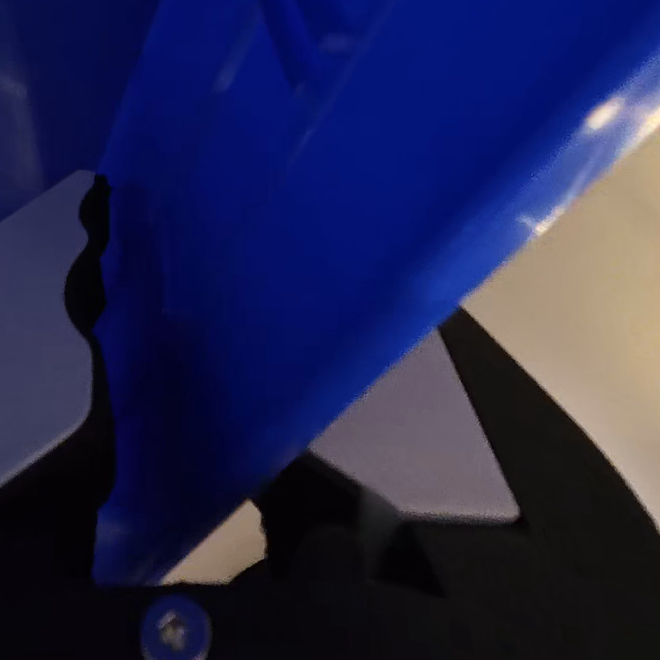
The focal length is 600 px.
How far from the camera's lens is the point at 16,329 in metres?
0.080

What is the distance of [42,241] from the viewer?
0.313 ft

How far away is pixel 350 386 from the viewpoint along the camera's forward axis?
66 millimetres

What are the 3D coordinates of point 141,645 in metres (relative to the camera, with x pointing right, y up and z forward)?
(-0.017, -0.025, 0.053)

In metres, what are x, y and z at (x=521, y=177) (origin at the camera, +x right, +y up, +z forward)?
(0.013, 0.012, 0.049)

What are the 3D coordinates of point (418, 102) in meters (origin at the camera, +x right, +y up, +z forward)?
(0.007, 0.021, 0.056)

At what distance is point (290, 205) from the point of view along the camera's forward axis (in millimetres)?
71

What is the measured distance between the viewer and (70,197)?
0.349 ft

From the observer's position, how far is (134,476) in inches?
4.11

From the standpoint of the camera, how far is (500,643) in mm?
61

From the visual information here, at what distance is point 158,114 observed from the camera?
4.44 inches

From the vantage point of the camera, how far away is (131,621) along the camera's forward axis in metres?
0.054
